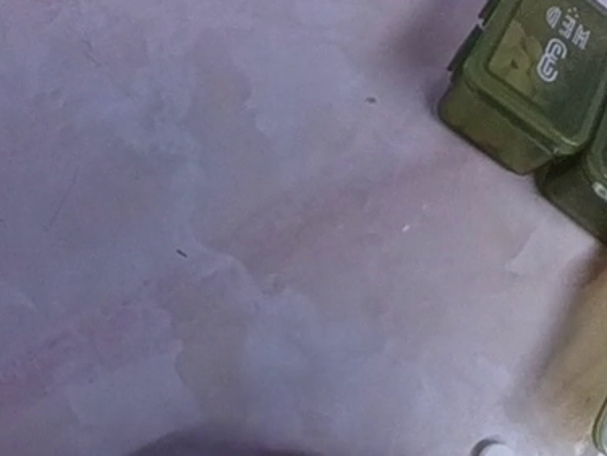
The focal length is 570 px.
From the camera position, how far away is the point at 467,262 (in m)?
0.117

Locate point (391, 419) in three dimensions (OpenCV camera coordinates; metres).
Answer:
(0.017, 0.037, 0.107)

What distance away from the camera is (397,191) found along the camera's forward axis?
118 mm

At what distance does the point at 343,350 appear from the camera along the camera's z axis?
0.358 ft

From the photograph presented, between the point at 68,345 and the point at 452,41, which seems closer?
the point at 68,345

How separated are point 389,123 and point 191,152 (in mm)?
43

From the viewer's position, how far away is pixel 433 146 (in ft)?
0.401

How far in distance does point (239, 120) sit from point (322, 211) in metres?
0.026

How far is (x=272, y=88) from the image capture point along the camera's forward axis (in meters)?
0.120

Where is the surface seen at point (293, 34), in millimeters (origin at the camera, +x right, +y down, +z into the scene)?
(-2, -44, 124)

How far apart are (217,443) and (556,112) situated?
0.295ft

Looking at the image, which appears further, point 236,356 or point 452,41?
point 452,41

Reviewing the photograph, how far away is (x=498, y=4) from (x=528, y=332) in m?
0.069

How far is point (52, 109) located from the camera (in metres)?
0.113

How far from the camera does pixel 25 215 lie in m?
0.107

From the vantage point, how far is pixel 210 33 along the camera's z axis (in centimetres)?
12.2

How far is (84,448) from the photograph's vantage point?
0.320 feet

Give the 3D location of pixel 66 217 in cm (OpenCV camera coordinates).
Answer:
(-4.7, -0.2, 10.8)

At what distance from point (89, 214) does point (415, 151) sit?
0.227ft

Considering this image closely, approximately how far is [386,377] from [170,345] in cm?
4.3
